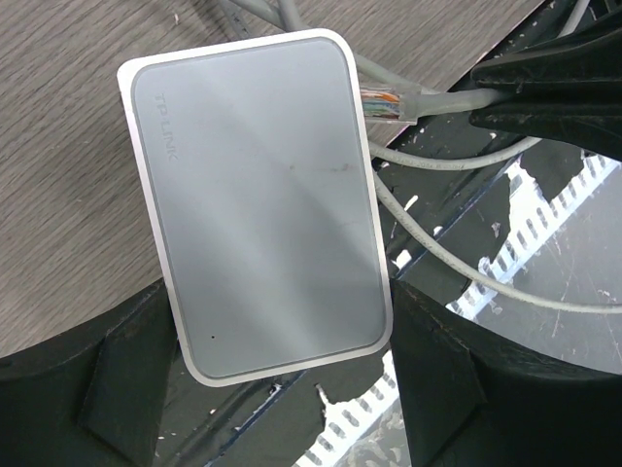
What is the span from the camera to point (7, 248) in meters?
0.177

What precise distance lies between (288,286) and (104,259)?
0.111 m

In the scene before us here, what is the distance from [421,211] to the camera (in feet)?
0.846

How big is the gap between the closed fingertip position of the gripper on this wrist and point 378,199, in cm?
11.8

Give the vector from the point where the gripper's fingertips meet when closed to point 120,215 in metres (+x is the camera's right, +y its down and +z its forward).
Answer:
(-0.079, -0.027, 0.044)

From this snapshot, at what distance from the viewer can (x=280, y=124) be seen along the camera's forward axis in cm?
12.1

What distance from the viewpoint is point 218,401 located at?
22.8cm

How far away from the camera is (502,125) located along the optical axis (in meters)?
0.134

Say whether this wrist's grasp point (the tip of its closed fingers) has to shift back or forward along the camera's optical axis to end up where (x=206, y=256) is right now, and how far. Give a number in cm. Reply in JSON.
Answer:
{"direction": "back", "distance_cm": 2.4}

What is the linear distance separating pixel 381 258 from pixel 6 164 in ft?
0.531

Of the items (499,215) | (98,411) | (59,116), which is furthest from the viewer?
(499,215)

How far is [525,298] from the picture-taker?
301mm

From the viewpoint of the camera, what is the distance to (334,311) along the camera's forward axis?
0.134 meters

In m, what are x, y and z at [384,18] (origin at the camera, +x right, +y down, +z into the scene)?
(0.039, -0.116, 0.228)

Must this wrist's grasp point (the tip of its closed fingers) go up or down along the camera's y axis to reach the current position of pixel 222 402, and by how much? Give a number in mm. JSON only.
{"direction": "down", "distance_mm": 74}

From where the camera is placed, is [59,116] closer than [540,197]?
Yes

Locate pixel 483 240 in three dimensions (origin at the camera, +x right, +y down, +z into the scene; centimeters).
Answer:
(11.2, 0.5, 27.8)

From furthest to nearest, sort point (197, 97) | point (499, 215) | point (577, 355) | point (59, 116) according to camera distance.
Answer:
point (577, 355) > point (499, 215) > point (59, 116) > point (197, 97)

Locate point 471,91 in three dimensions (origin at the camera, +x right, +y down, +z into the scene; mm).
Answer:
(51, -45, 137)

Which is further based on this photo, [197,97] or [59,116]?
[59,116]

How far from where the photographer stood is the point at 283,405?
242 millimetres

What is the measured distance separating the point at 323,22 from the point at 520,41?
0.134m

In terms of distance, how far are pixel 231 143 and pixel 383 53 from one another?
147 millimetres

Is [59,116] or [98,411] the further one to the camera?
[59,116]

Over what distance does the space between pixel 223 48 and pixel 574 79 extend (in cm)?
9.3

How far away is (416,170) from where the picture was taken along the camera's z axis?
25.2 centimetres

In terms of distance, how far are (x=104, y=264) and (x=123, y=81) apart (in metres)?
0.110
